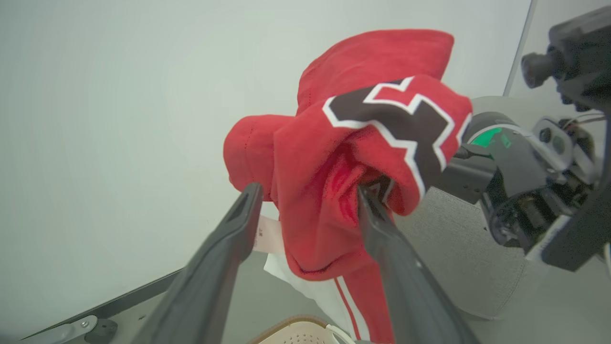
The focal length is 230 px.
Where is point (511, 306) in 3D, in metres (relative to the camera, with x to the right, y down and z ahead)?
(0.372, 0.226, 0.401)

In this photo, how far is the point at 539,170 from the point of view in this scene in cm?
12.3

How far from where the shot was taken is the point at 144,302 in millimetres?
596

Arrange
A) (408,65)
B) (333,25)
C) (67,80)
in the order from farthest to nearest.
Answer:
(333,25), (67,80), (408,65)

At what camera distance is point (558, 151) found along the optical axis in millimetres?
123

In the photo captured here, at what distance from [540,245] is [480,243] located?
1.127 feet

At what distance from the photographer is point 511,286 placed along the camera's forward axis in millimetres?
386

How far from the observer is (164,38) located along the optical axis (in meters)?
0.415

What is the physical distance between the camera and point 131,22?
379 mm

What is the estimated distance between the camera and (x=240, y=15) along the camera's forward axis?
46.8cm

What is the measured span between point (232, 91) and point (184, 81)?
0.333 feet

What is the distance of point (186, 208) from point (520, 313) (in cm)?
87.3

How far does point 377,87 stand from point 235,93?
19.88 inches

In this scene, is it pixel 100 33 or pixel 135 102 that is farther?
pixel 135 102

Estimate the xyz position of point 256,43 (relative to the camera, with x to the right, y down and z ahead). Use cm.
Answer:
(-11.1, -31.0, 50.9)

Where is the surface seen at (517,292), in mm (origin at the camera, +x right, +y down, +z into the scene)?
(370, 194, 388)

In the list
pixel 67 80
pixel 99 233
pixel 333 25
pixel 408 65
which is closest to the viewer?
pixel 408 65

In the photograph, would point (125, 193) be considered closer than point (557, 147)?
No

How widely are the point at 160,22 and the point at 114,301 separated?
644mm

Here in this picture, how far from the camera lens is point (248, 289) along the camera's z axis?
63.8 cm

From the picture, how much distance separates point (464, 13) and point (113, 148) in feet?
4.009

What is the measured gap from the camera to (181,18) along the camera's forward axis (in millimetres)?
417

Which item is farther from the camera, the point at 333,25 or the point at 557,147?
the point at 333,25
